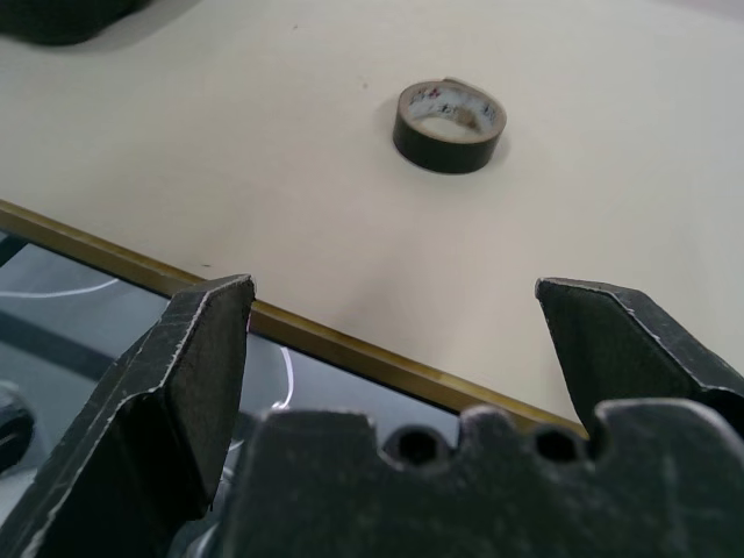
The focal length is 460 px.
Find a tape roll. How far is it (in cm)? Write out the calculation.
Location: (458, 150)
Edge pixels: (397, 104), (495, 148)
Size in the image = √((495 - 397)² + (148 - 104)²) = 107 px
True size ≈ 5.3 cm
Distance from the camera = focal length · true size / size in the image = 460 · 5.3 / 107 = 22.8 cm
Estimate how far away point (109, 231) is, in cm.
19.3
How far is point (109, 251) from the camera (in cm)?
18.6
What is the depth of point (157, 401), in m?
0.06
